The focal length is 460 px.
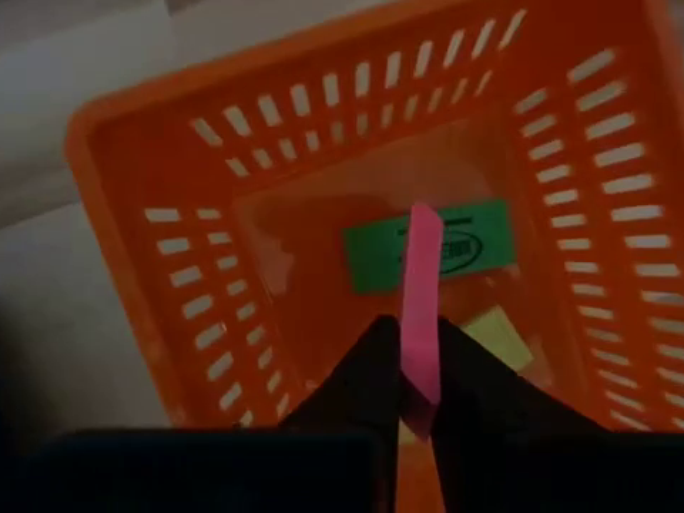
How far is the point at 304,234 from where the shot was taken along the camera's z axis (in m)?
0.139

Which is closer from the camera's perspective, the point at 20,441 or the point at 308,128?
the point at 308,128

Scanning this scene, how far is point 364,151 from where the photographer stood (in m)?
0.136

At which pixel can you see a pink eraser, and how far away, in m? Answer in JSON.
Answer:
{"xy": [422, 305], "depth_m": 0.091}

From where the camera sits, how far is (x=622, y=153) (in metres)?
0.102

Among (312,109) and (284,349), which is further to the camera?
(284,349)

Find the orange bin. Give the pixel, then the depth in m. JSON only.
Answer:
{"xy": [114, 130], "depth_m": 0.083}

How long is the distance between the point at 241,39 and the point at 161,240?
7.4 cm

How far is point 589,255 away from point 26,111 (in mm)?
167

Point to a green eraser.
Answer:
(448,248)

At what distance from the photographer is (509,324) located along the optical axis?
0.437 ft

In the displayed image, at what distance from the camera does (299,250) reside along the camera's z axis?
0.139 metres

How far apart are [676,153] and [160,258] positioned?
4.11 inches

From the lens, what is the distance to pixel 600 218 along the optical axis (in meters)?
0.116

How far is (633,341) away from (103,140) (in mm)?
130

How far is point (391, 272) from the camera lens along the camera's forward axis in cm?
13.2

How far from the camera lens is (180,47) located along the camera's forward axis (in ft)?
0.454

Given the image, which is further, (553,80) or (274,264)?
(274,264)

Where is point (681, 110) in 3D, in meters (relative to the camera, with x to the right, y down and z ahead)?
(0.064, -0.028, 0.083)

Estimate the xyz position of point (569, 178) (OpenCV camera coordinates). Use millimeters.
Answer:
(63, -21, 123)
